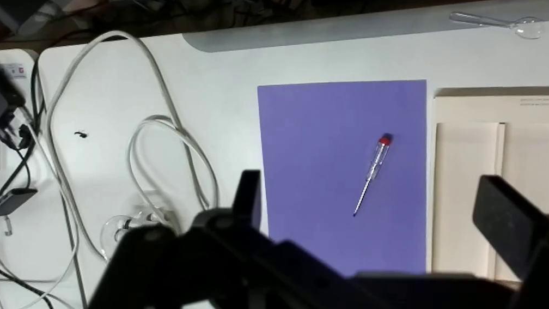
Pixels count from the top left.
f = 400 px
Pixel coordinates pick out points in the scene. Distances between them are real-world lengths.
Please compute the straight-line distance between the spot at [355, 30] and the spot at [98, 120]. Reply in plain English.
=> Roughly 49.3 cm.
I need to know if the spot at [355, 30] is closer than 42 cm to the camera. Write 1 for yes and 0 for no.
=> 0
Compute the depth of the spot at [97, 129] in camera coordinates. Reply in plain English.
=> About 76.1 cm.
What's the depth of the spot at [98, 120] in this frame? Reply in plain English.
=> It's about 75.5 cm away.
